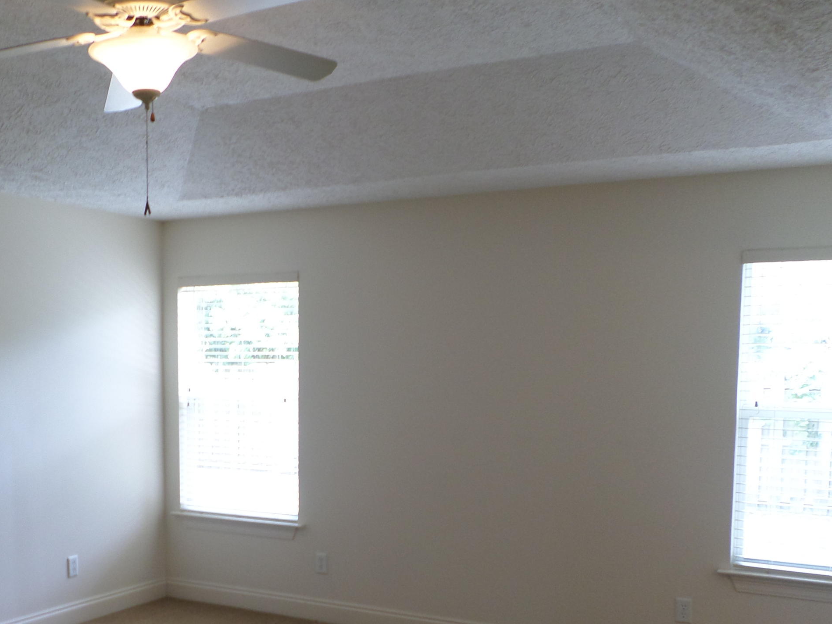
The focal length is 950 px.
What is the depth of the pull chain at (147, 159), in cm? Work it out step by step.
Edges: (149, 101), (146, 216)
Real size ~ 32.6 cm
Size in pixels = sqrt((149 - 146)**2 + (216 - 101)**2) = 115 px
Distance from the camera = focal length * real size / size in pixels = 950 * 32.6 / 115 = 269.3 cm
